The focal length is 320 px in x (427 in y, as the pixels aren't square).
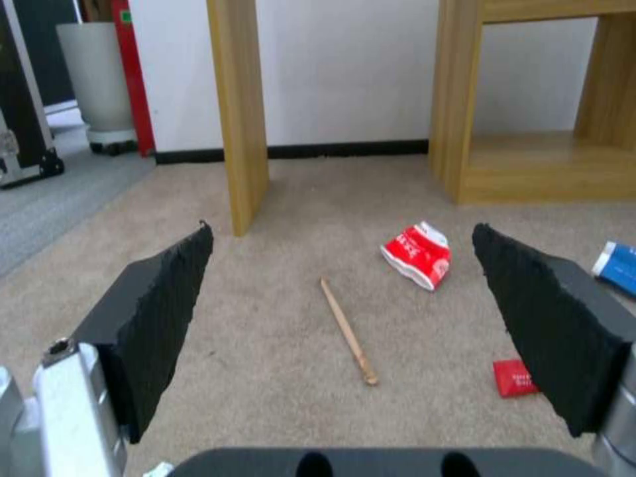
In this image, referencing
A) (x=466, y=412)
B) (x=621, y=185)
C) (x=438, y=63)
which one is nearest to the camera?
(x=466, y=412)

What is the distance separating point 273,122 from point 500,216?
3.144ft

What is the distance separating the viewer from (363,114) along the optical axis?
1.408 metres

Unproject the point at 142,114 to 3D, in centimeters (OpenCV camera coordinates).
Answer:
(-87.9, -46.0, 158.4)

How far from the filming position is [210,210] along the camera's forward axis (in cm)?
106.3

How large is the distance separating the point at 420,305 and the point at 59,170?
1.659 meters

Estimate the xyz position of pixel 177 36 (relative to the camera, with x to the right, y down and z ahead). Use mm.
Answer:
(-602, -644, 1354)

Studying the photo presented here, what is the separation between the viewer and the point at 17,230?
102.5 cm

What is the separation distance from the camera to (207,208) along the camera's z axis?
1.084m

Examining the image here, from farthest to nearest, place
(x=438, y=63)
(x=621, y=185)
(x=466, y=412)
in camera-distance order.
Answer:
1. (x=438, y=63)
2. (x=621, y=185)
3. (x=466, y=412)

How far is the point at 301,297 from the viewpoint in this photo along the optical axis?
0.685 m

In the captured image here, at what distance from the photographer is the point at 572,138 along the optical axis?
1.172m

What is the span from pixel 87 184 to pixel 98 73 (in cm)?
48.7

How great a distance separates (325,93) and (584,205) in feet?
3.194

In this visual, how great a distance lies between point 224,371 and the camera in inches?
21.39

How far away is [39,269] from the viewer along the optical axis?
32.69 inches

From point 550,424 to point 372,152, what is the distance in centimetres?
110.8

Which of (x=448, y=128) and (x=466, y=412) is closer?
(x=466, y=412)

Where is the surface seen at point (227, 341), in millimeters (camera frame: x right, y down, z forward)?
(-170, 146, 597)

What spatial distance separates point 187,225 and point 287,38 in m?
0.753

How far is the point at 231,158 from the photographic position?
33.50 inches

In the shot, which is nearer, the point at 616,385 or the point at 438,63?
the point at 616,385

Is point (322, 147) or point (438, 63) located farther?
point (322, 147)
